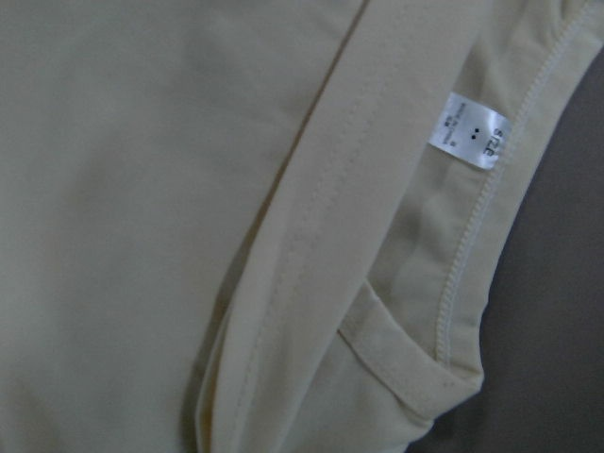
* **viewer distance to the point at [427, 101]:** 14.9 cm
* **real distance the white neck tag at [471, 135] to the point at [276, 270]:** 8.5 cm
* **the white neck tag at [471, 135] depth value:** 15.8 cm
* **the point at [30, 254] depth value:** 13.7 cm
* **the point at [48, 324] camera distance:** 13.9 cm
